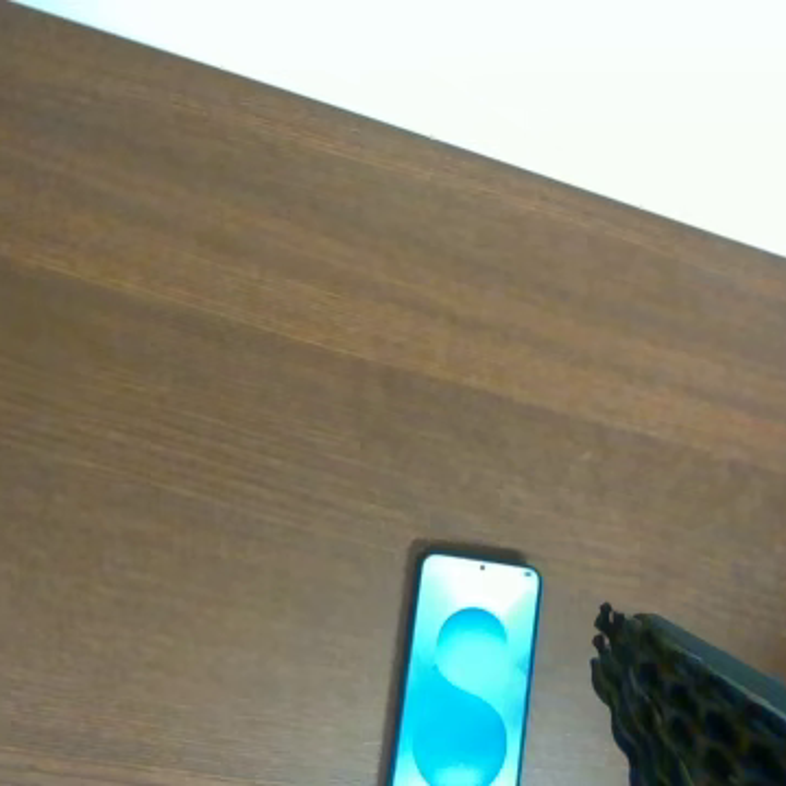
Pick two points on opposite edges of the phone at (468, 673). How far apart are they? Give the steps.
Actual size ~ 7.6 cm
Opposite edges: (403, 666), (529, 680)
Size in pixels = sqrt((529 - 403)**2 + (680 - 666)**2) = 127 px
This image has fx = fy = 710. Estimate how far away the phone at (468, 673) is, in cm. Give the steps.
Distance from the camera = focal length * actual size / size in pixels = 710 * 7.6 / 127 = 42.5 cm
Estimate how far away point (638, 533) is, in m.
0.445
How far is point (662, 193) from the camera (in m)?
0.454
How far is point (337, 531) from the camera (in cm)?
40.9
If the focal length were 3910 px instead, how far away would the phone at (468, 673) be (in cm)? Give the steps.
Distance from the camera = focal length * actual size / size in pixels = 3910 * 7.6 / 127 = 234.0 cm
